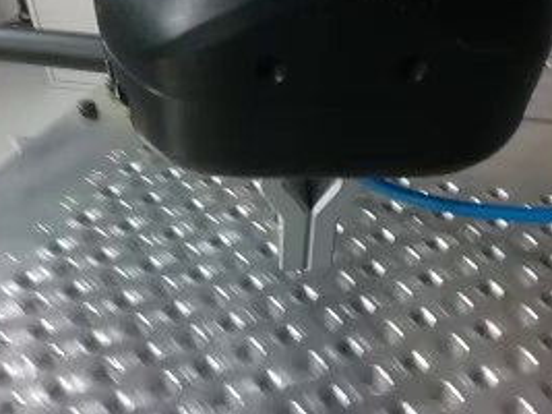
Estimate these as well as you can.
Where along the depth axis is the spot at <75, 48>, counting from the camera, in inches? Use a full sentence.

The spot at <75, 48> appears at a camera distance of 19.4 in.

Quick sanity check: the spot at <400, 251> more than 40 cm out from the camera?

nope

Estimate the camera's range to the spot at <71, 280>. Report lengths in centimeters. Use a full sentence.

From where the picture was taken, the spot at <71, 280> is about 22.8 cm away.

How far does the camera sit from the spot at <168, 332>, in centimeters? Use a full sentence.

The distance between the lens and the spot at <168, 332> is 20.5 cm.

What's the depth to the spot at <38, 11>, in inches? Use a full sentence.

The distance between the lens and the spot at <38, 11> is 69.9 in.

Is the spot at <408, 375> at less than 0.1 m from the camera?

nope

